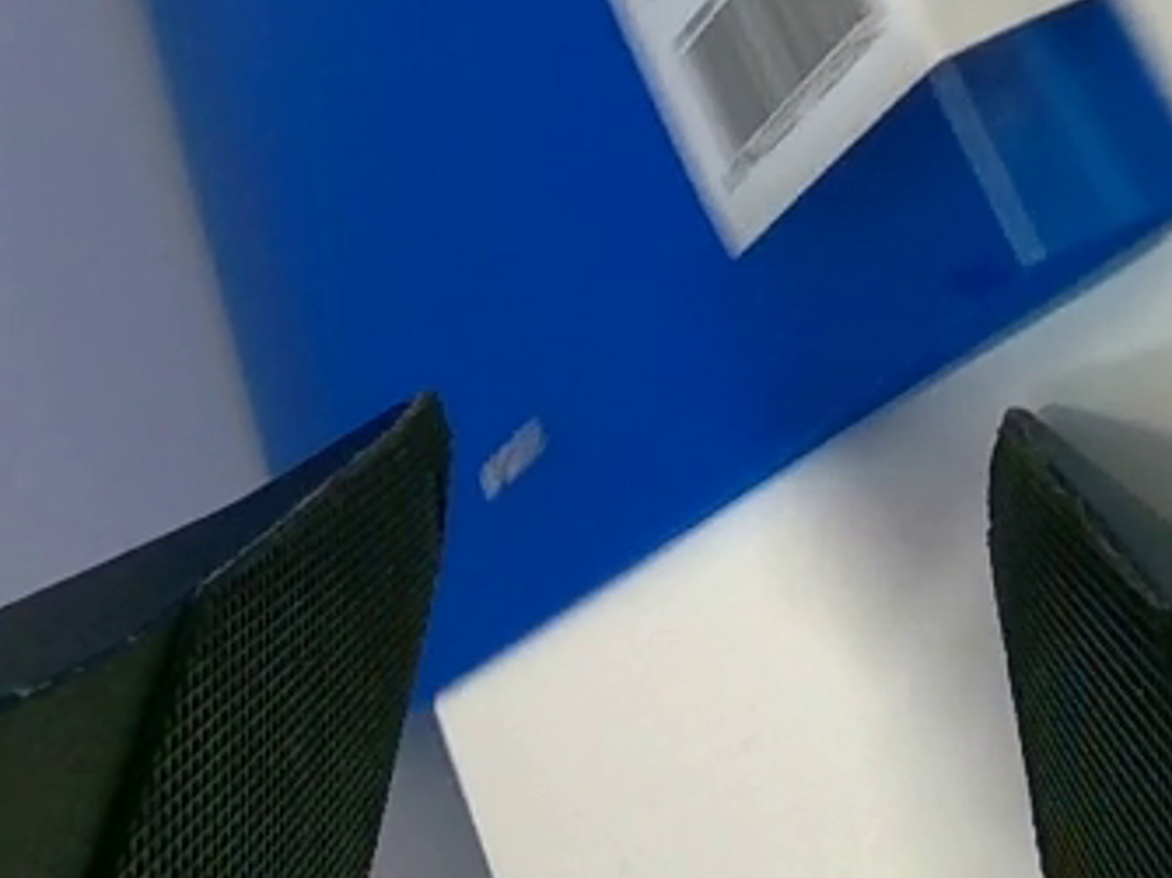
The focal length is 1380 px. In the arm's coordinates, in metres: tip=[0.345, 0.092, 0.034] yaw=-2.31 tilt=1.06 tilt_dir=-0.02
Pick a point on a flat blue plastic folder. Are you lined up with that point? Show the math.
Flat blue plastic folder: pixel (386, 22)
Spot straight below the gripper: (848, 407)
Gap right in the picture ≈ -0.122 m
Gap up in the picture ≈ 0.045 m
Picture right, in the arm's axes = (cos(yaw), sin(yaw)) = (cos(-2.31), sin(-2.31)) = (-0.674, -0.739)
Picture up, in the arm's axes = (-sin(yaw), cos(yaw)) = (0.739, -0.674)
Move = gap right × picture right + gap up × picture up = -0.122 × (-0.674, -0.739) + 0.045 × (0.739, -0.674) = (0.115, 0.060) m
Goal = tip + move = (0.345, 0.092) + (0.115, 0.060) = (0.460, 0.152) m
Distance to move = √(0.115² + 0.060²) = 0.130 m
Lined up (within 0.02 m)? 0.130 ≥ 0.02, so no
